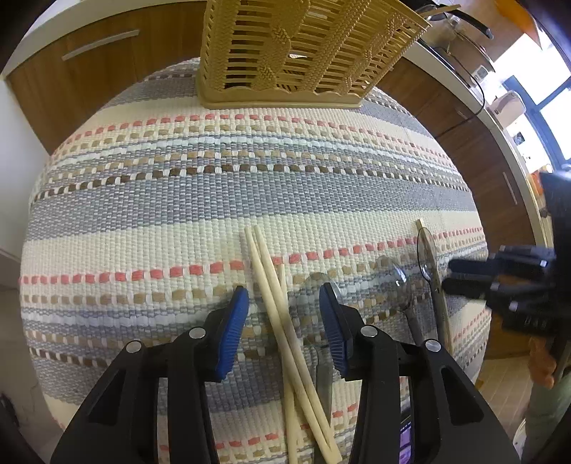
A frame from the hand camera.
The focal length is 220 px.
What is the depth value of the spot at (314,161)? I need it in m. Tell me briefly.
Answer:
The spot at (314,161) lies at roughly 0.175 meters from the camera.
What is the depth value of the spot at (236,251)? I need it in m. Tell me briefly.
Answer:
The spot at (236,251) lies at roughly 0.135 meters from the camera.
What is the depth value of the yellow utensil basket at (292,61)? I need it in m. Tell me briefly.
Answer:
The yellow utensil basket at (292,61) lies at roughly 0.132 meters from the camera.
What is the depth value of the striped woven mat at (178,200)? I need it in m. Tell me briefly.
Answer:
The striped woven mat at (178,200) lies at roughly 0.132 meters from the camera.
